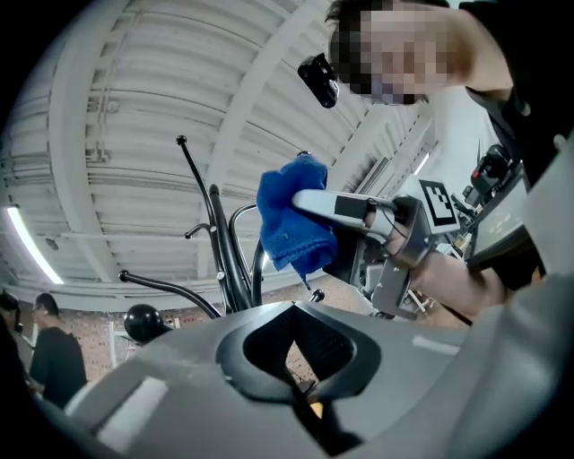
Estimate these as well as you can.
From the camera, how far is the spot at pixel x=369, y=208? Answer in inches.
4.6 in.
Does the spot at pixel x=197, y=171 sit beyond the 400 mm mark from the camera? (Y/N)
N.
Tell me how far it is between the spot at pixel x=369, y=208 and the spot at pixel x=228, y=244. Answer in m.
0.215 m.
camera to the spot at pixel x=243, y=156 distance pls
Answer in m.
1.398 m.
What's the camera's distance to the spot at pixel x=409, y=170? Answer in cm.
289.4 cm.
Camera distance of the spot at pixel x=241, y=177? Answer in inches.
61.6 in.
